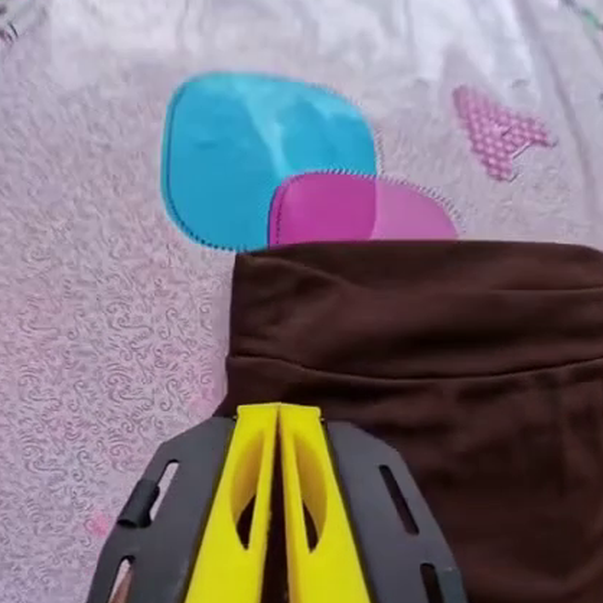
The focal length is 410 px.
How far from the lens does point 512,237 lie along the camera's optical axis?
315 millimetres

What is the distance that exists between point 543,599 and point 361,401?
23.6 cm

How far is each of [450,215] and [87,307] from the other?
0.257 m

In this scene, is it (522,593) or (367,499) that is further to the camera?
(522,593)

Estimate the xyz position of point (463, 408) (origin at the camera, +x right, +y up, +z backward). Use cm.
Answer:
(11.1, -6.7, -25.7)

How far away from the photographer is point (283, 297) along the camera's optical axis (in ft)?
0.763

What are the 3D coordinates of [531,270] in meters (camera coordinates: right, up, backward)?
(0.180, 0.033, -0.298)

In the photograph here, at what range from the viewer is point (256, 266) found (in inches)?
9.25

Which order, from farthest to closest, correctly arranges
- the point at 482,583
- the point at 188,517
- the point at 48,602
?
the point at 482,583, the point at 48,602, the point at 188,517

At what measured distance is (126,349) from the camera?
21.9cm

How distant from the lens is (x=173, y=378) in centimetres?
22.3

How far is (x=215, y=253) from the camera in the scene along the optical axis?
244 millimetres

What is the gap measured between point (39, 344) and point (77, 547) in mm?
125

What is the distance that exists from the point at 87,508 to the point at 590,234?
482 mm

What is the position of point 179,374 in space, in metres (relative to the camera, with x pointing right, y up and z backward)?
(-0.070, -0.040, -0.225)

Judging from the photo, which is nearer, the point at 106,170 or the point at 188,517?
the point at 188,517

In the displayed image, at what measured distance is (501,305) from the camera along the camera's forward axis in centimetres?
27.8

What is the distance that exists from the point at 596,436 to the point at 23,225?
0.448 metres

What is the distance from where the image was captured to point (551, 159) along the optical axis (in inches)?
13.97

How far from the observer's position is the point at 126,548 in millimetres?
65

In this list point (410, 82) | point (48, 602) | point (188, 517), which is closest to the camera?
point (188, 517)

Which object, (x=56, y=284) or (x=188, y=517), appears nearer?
(x=188, y=517)

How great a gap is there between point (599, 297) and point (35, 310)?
1.405ft
